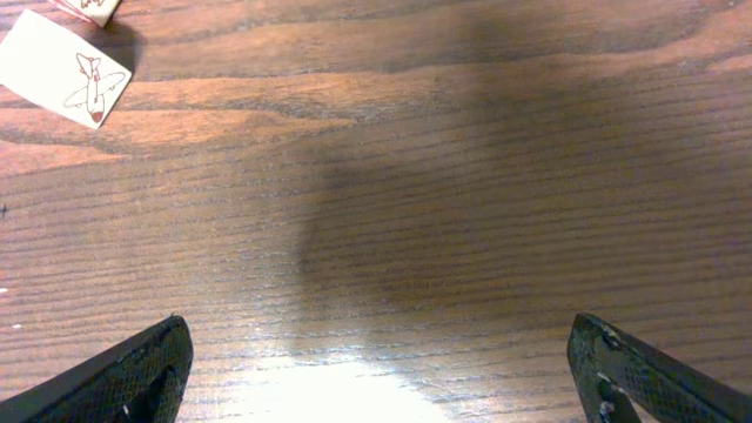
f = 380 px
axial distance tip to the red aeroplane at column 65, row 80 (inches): 3.3
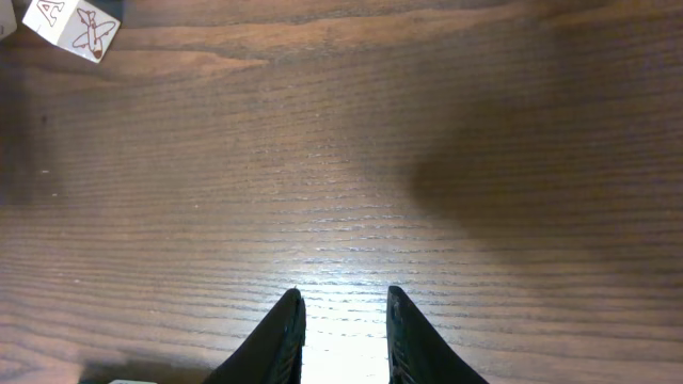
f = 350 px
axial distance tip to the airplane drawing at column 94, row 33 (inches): 6.0
